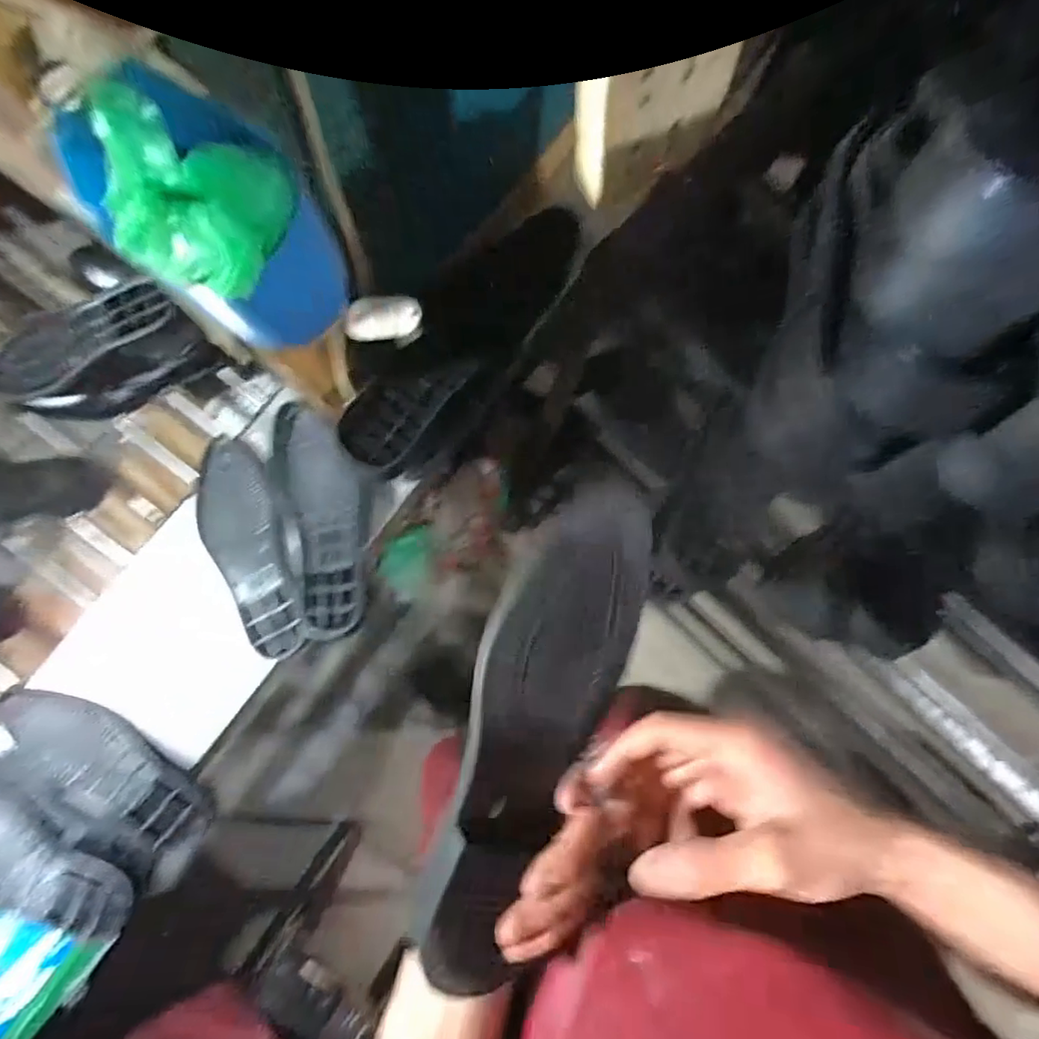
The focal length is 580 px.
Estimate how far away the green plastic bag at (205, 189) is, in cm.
26.1
